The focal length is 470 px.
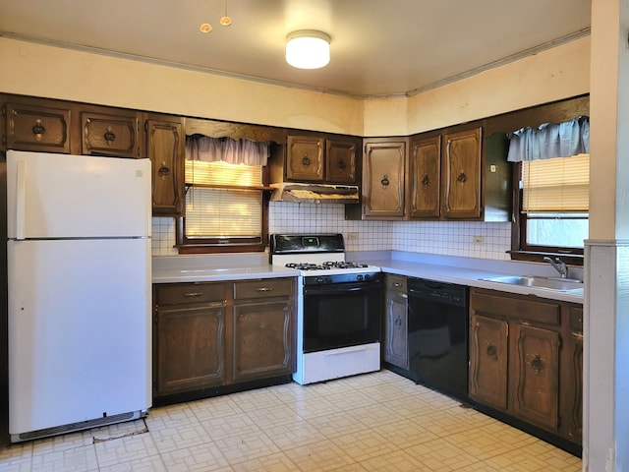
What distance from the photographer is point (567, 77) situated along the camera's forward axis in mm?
2959

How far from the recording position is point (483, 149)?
3559mm

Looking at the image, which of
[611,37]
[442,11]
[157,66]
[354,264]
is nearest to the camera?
[611,37]

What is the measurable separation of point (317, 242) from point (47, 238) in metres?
2.27

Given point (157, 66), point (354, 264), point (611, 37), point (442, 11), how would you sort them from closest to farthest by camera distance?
1. point (611, 37)
2. point (442, 11)
3. point (157, 66)
4. point (354, 264)

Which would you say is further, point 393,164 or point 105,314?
point 393,164

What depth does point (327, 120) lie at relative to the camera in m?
4.15

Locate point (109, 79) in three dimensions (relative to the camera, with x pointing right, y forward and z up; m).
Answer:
(-1.43, 3.27, 1.10)

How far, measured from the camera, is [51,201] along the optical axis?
273 centimetres

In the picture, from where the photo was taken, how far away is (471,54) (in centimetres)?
328

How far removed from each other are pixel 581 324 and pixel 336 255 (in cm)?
227

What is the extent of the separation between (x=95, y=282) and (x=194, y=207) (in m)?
1.21

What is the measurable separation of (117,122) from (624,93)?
3.06 m

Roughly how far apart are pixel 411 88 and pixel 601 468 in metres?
3.09

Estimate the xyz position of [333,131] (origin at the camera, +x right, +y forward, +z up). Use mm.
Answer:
(171, 4176, 934)

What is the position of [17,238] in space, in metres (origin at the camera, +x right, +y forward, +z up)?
(-1.69, 2.67, -0.01)

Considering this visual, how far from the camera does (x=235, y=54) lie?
331 cm

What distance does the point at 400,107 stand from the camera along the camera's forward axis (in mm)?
4262

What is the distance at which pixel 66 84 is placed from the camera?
3.14 metres

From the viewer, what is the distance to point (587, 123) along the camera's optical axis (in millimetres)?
3096

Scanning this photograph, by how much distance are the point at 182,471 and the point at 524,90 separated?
320 centimetres

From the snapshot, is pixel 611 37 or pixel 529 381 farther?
pixel 529 381

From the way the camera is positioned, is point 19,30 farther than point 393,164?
No
